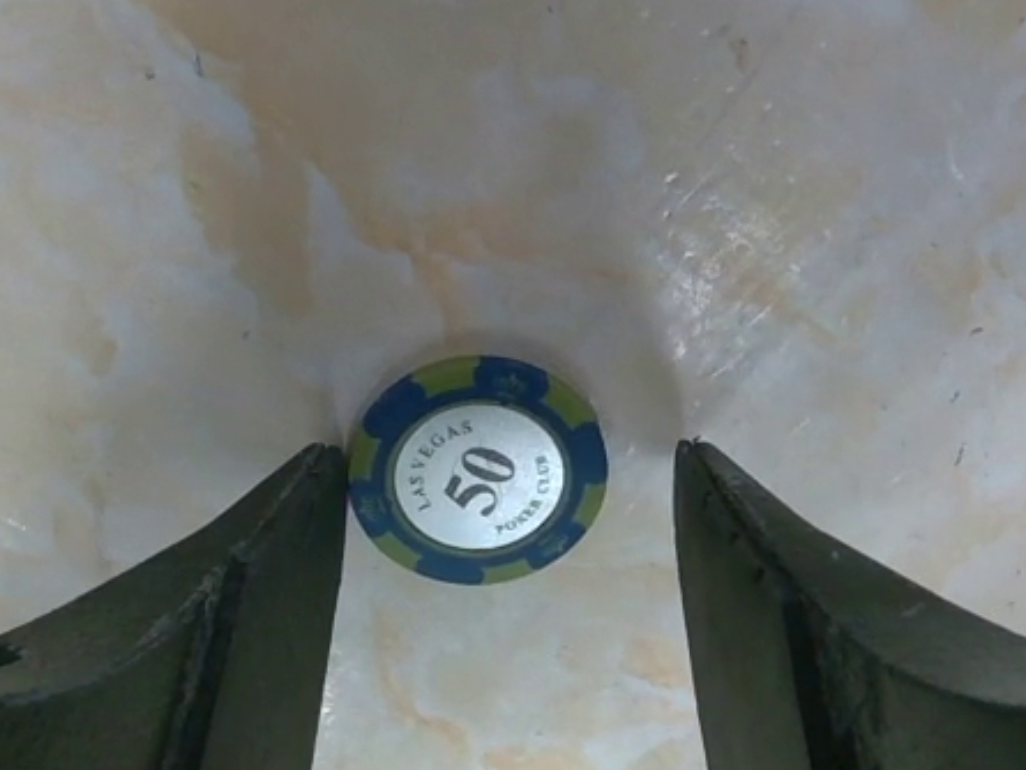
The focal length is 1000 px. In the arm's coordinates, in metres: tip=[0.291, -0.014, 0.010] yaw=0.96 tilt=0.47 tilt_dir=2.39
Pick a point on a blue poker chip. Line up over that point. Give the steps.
Blue poker chip: at (473, 448)
Spot straight below the gripper: (507, 465)
Error right in the image ≈ -0.006 m
Error up in the image ≈ 0.003 m
Image right, in the arm's axes = (cos(yaw), sin(yaw)) = (cos(0.96), sin(0.96)) = (0.574, 0.819)
Image up, in the arm's axes = (-sin(yaw), cos(yaw)) = (-0.819, 0.574)
Move = error right * image right + error up * image up = -0.006 * (0.574, 0.819) + 0.003 * (-0.819, 0.574) = (-0.006, -0.003) m
Goal = tip + move = (0.291, -0.014) + (-0.006, -0.003) = (0.285, -0.017) m
Length of the move = sqrt((-0.006)^2 + (-0.003)^2) = 0.007 m
Lined up before the move (within 0.02 m)? 0.007 < 0.02, so yes
